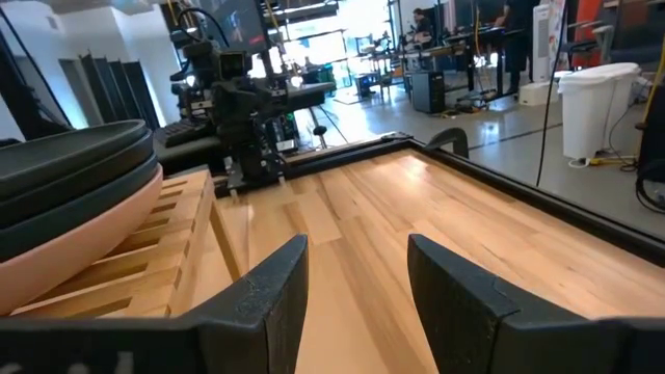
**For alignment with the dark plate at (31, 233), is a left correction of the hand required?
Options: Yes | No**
Yes

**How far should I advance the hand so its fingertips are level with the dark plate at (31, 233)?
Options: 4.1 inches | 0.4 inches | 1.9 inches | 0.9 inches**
0.4 inches

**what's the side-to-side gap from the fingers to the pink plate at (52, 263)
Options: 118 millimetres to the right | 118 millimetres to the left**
118 millimetres to the left

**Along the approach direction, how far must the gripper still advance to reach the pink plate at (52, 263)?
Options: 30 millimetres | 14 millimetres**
14 millimetres

